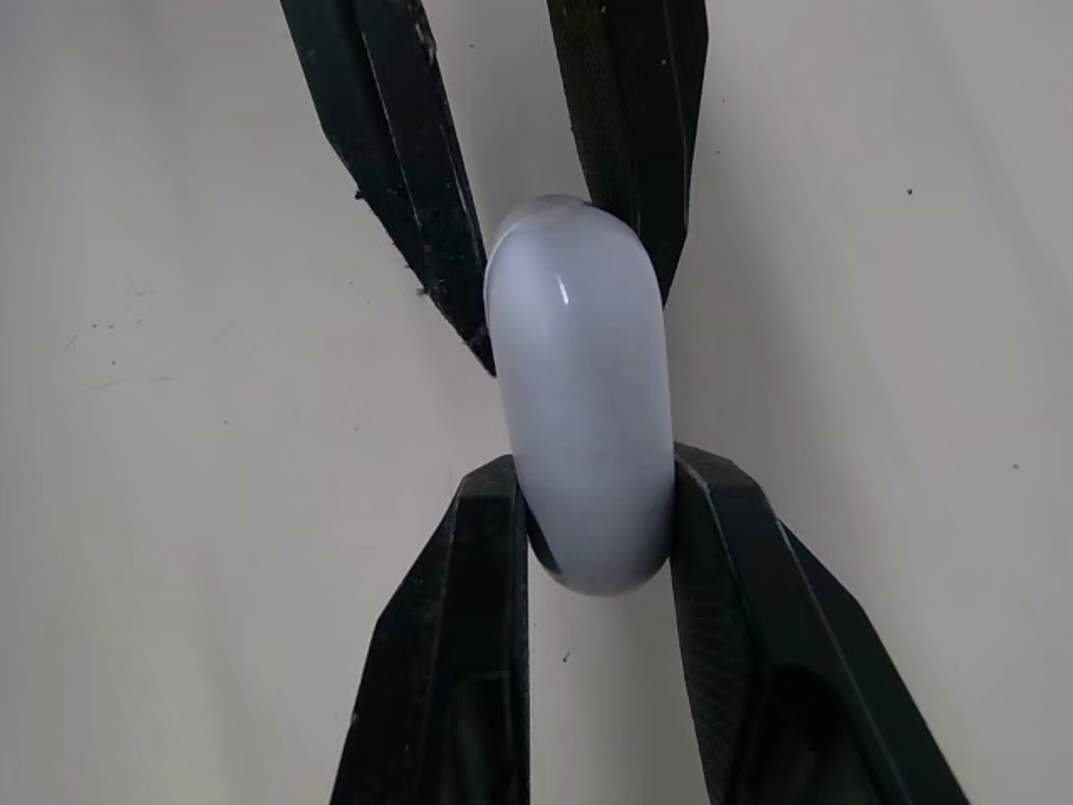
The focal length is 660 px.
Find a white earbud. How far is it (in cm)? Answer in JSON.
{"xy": [572, 292], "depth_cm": 7.3}
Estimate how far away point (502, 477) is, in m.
0.083
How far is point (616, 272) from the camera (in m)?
0.075
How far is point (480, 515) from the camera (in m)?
0.073
